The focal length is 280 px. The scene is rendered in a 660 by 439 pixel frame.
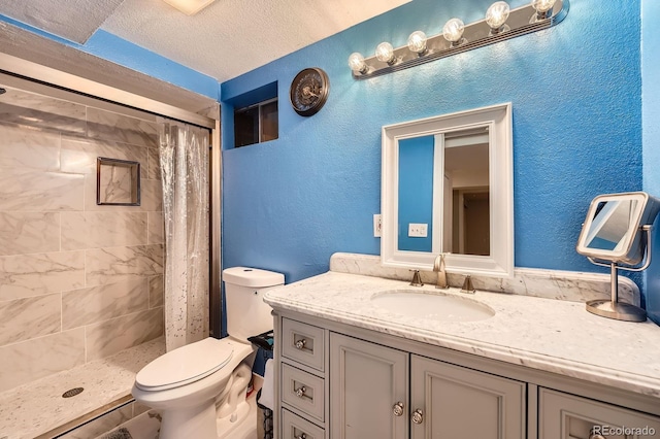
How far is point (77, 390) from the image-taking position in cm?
169

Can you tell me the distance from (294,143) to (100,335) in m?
2.02

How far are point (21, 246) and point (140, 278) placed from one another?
740mm

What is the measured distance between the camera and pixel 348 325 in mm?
885

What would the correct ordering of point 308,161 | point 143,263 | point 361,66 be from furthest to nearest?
point 143,263
point 308,161
point 361,66

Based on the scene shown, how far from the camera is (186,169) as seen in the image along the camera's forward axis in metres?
1.93

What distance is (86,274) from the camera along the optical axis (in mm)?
1997

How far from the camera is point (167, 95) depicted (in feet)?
6.32

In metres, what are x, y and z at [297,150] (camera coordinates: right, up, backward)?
(-0.20, 0.42, -1.68)

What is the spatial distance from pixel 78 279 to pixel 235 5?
2.07 m

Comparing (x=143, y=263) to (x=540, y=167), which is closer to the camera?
(x=540, y=167)

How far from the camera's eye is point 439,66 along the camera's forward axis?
122 cm

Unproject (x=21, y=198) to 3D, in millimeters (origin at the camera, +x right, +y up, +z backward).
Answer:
(-1947, 133, -1742)

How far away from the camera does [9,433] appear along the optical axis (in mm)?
1328

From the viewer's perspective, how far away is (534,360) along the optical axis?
0.60 metres

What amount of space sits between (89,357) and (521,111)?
2991 mm

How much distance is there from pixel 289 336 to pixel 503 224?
3.04 ft

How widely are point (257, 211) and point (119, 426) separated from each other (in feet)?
4.75

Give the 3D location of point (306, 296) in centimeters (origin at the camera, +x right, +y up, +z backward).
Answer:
(-9, -29, -104)

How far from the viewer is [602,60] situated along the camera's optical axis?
944 millimetres

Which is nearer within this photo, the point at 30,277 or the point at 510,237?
the point at 510,237

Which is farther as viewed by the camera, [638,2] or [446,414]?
[638,2]

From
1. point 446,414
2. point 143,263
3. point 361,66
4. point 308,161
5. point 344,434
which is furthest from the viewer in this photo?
point 143,263
